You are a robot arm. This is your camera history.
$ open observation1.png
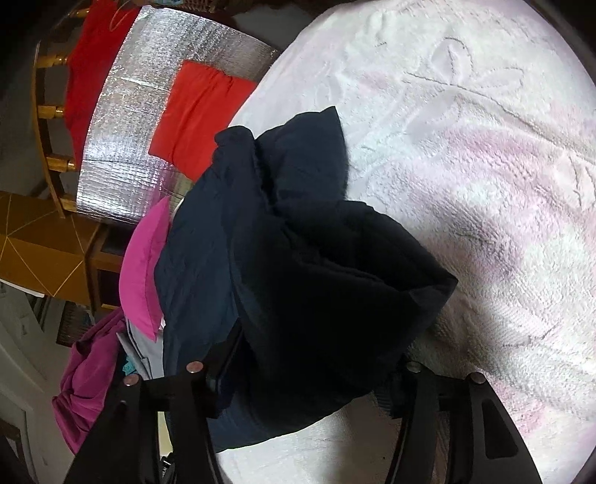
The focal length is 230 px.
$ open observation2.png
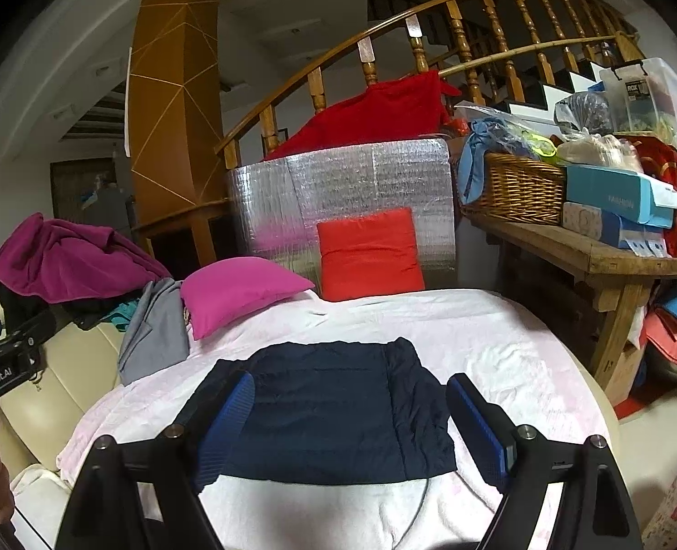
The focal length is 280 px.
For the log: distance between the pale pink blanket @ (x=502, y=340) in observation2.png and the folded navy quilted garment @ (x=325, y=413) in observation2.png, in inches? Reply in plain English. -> The distance from the pale pink blanket @ (x=502, y=340) in observation2.png to the folded navy quilted garment @ (x=325, y=413) in observation2.png is 19.0 inches.
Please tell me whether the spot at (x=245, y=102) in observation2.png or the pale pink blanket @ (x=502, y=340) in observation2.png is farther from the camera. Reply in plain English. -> Of the spot at (x=245, y=102) in observation2.png and the pale pink blanket @ (x=502, y=340) in observation2.png, the one sitting further away is the spot at (x=245, y=102) in observation2.png.
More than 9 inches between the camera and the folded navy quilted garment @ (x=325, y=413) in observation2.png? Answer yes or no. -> yes
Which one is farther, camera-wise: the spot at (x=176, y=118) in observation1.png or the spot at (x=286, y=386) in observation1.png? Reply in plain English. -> Ranking the spot at (x=176, y=118) in observation1.png and the spot at (x=286, y=386) in observation1.png by depth, the farther comes out as the spot at (x=176, y=118) in observation1.png.
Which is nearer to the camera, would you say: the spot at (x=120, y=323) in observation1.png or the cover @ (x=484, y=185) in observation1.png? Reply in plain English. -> Comparing how far the spot at (x=120, y=323) in observation1.png and the cover @ (x=484, y=185) in observation1.png are from the camera, the nearer is the cover @ (x=484, y=185) in observation1.png.
